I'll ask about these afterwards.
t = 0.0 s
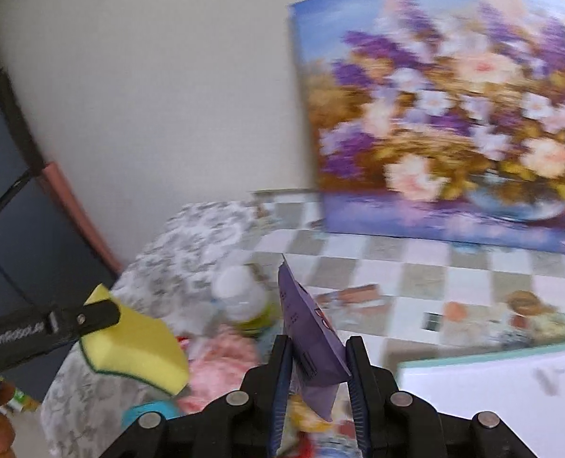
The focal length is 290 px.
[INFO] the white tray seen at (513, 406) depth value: 185 mm
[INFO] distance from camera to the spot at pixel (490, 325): 271 mm
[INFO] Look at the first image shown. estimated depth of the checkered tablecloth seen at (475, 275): 332 mm
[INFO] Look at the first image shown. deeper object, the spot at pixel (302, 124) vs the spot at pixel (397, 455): the spot at pixel (302, 124)
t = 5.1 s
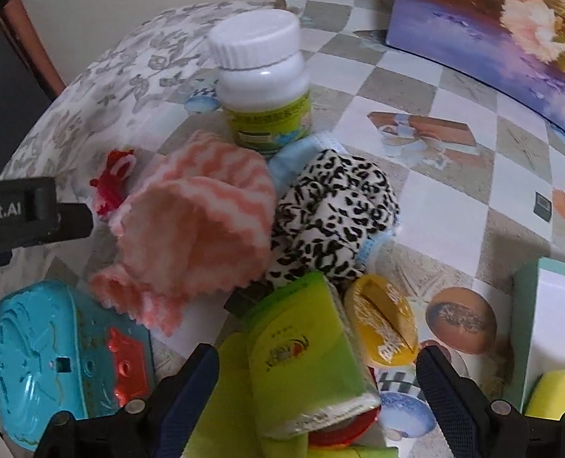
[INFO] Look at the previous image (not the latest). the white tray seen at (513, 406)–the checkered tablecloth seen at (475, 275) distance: 192 mm
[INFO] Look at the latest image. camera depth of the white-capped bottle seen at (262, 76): 143 mm
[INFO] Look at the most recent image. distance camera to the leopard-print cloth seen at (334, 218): 137 mm
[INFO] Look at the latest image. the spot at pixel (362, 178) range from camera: 153 mm
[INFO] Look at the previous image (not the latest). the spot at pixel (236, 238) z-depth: 591 mm
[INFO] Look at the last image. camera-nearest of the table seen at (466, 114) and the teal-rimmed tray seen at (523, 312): the teal-rimmed tray
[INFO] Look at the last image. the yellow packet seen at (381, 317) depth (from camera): 128 mm
